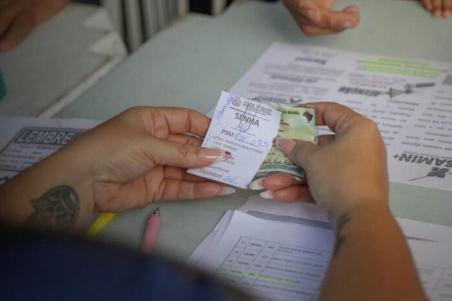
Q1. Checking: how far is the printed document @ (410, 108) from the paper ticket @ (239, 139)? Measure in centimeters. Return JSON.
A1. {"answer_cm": 20.4}

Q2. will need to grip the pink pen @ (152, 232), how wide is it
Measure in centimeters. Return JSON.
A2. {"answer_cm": 1.2}

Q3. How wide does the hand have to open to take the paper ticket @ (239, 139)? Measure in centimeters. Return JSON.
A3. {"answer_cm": 5.6}

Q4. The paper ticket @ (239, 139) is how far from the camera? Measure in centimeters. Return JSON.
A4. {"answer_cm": 93.6}

